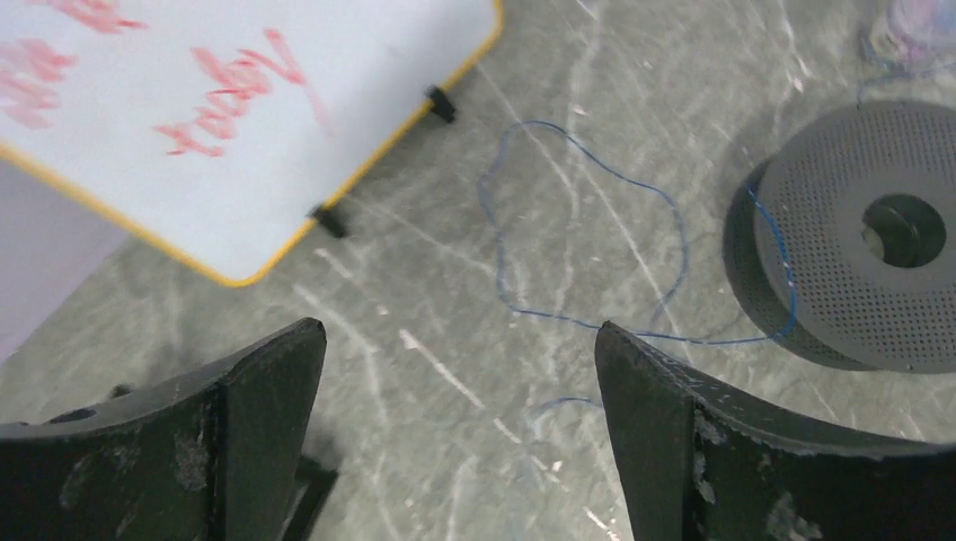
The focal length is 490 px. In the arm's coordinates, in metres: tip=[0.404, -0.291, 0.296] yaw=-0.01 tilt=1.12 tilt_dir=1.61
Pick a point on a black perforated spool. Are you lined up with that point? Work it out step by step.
Black perforated spool: pixel (870, 157)
Spot straight below the gripper: (506, 366)
Error right in the picture ≈ 0.272 m
Error up in the picture ≈ 0.148 m
Picture right, in the arm's axes = (cos(yaw), sin(yaw)) = (cos(-0.01), sin(-0.01)) = (1.000, -0.010)
Picture up, in the arm's axes = (-sin(yaw), cos(yaw)) = (0.010, 1.000)
Move = error right * picture right + error up * picture up = 0.272 * (1.000, -0.010) + 0.148 * (0.010, 1.000) = (0.273, 0.145) m
New position = tip + move = (0.404, -0.291) + (0.273, 0.145) = (0.677, -0.146) m
Length of the move = sqrt(0.273^2 + 0.145^2) = 0.309 m
Lined up (within 0.02 m)? 0.309 >= 0.02, so no
